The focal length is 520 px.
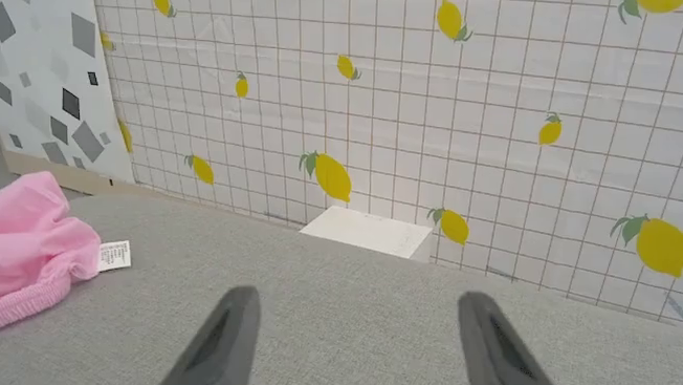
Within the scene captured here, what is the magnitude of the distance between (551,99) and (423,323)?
0.567 meters

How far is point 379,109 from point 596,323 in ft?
2.081

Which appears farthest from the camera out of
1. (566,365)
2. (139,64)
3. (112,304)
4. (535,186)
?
(139,64)

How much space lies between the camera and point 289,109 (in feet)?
3.387

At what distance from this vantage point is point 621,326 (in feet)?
1.209

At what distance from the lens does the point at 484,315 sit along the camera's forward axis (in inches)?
3.73

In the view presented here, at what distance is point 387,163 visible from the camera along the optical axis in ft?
3.205

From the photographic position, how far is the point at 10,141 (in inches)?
60.24

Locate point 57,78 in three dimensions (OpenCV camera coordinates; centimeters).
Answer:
(-70.6, -28.2, 131.4)

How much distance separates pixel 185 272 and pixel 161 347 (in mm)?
99

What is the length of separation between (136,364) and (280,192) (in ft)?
2.675

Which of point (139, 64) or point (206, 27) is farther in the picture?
point (139, 64)

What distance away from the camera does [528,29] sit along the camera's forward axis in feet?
2.595

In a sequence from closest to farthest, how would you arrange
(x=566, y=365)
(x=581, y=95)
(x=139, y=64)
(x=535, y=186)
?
(x=566, y=365)
(x=581, y=95)
(x=535, y=186)
(x=139, y=64)

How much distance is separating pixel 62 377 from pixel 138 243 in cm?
17.9

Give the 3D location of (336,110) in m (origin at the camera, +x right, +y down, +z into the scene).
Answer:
(-0.007, -0.149, 0.987)

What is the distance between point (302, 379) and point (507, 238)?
0.692m

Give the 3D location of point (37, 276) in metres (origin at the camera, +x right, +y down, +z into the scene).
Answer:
(-0.227, 0.062, 0.378)

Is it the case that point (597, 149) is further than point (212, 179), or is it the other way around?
point (212, 179)

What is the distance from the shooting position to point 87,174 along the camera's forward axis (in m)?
1.422

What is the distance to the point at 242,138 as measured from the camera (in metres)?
1.118

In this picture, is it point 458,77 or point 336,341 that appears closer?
point 336,341

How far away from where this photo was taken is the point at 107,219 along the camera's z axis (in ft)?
1.749
